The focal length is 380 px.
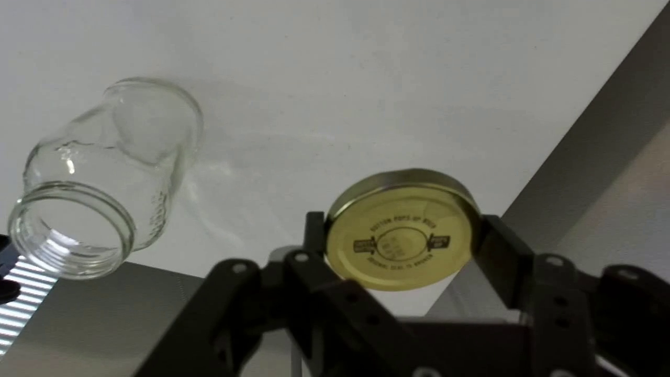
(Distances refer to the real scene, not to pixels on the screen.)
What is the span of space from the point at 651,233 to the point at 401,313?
0.336 m

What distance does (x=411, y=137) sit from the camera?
38.5 cm

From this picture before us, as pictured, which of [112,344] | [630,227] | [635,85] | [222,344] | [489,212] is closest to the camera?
[222,344]

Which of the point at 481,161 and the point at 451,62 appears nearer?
the point at 451,62

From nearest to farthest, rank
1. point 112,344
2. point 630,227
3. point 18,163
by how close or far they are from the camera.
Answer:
point 18,163
point 630,227
point 112,344

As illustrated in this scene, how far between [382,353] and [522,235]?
25.79 inches

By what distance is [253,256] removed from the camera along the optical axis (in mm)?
449

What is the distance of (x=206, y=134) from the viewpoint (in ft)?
1.192

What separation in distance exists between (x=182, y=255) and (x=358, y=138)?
9.52 inches

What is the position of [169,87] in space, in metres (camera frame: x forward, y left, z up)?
(0.336, 0.145, 0.091)

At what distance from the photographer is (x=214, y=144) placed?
36.9 centimetres

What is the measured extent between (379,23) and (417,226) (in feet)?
0.735

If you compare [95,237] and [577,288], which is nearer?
[577,288]

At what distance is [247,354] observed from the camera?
11.2 centimetres

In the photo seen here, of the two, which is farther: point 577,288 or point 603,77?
point 603,77

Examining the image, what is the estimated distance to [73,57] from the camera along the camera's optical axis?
0.316 meters

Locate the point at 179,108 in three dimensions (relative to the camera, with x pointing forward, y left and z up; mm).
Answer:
(347, 141, 74)

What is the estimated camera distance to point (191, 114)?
0.351 meters

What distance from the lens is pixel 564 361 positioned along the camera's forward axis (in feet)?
0.238

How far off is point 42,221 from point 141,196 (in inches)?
2.75

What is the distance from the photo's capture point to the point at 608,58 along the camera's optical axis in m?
0.354

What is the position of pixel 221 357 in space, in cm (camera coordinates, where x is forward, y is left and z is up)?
(8.7, 2.6, -3.8)

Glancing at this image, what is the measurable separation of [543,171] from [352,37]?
1.551ft
